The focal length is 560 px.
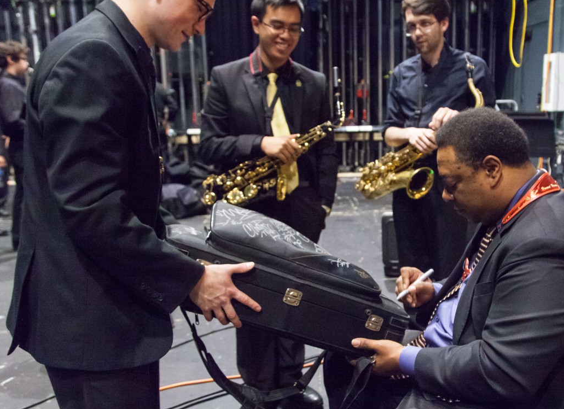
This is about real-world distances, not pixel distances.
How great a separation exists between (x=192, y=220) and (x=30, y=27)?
4.10 m

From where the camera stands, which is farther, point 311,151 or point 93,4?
point 93,4

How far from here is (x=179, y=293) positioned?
4.04 ft

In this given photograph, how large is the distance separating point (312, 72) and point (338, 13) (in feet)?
20.3

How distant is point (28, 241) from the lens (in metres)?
1.29

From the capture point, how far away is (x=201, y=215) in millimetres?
6615

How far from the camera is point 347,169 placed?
8558 millimetres

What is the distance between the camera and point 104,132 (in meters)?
1.12

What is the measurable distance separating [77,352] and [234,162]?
147cm

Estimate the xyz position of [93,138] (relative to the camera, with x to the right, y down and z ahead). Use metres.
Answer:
(-0.37, -0.13, 1.11)

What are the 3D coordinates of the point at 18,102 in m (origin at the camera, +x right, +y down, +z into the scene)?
(-2.30, -0.90, 5.03)

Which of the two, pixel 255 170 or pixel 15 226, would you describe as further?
pixel 15 226

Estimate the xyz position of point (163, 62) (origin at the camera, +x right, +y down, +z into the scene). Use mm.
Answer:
(-1709, -2064, 8215)

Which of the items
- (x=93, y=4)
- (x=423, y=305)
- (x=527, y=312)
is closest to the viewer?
(x=527, y=312)

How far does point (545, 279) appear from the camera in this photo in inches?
46.8

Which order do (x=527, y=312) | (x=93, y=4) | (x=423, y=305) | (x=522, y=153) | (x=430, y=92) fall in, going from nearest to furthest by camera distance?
(x=527, y=312), (x=522, y=153), (x=423, y=305), (x=430, y=92), (x=93, y=4)

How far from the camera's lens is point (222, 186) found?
8.56ft

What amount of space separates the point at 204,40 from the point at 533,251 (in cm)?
758

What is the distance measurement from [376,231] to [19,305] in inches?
178

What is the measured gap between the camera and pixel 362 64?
847 centimetres

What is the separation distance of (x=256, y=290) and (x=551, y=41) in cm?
668

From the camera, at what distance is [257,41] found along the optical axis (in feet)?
25.4

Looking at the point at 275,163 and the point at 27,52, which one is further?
the point at 27,52
